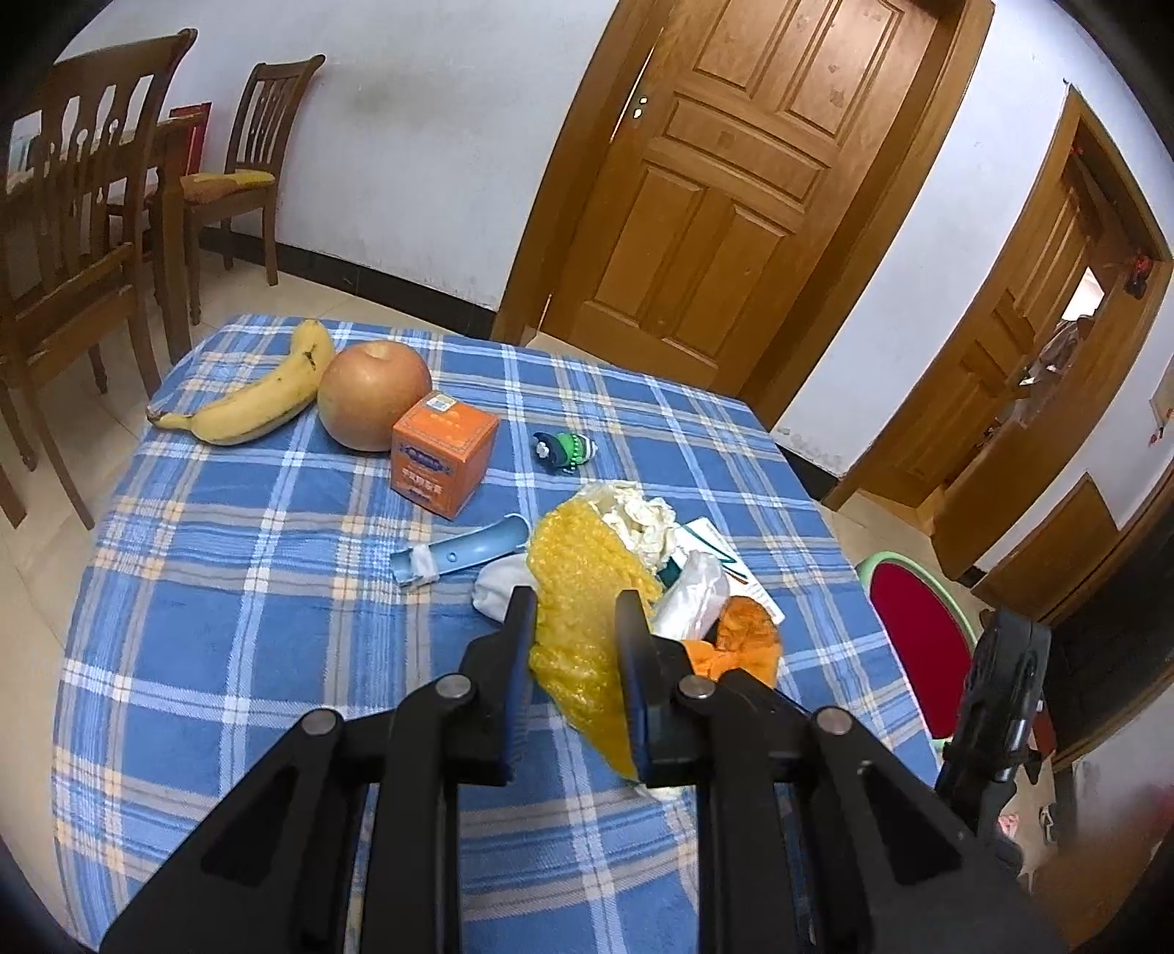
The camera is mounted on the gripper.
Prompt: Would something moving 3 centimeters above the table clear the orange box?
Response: No.

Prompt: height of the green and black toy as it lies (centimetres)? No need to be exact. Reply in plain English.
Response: It stands 2 centimeters high.

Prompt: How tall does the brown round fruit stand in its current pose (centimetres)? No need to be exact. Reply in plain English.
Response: Its top is 6 centimeters up.

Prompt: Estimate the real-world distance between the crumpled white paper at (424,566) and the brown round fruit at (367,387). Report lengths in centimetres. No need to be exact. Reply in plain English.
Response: Around 10 centimeters, point to point.

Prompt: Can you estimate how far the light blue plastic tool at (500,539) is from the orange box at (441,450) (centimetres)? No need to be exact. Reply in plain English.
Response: Somewhere around 6 centimeters.

